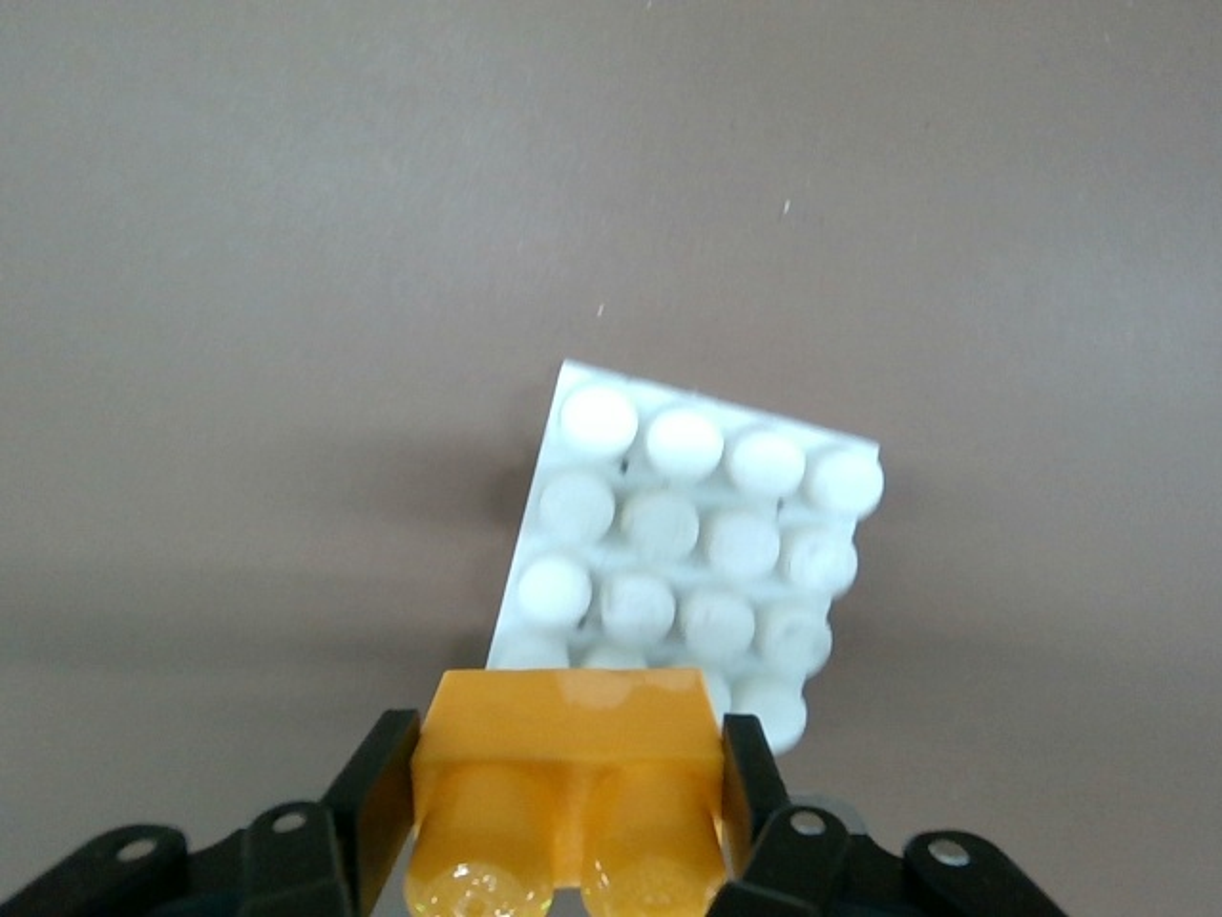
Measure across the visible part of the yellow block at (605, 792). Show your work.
Physical size: about 5.9 cm
Edges: (415, 792), (718, 792)
Size in the image = 718 - 415 = 303 px
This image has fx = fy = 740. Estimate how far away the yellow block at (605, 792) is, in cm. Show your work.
Distance = focal length * physical size / size in the image = 740 * 5.9 / 303 = 14.4 cm
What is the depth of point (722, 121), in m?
0.261
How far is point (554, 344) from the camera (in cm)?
26.9
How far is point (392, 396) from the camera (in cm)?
26.4
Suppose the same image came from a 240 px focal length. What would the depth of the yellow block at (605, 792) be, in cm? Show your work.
Distance = focal length * physical size / size in the image = 240 * 5.9 / 303 = 4.7 cm
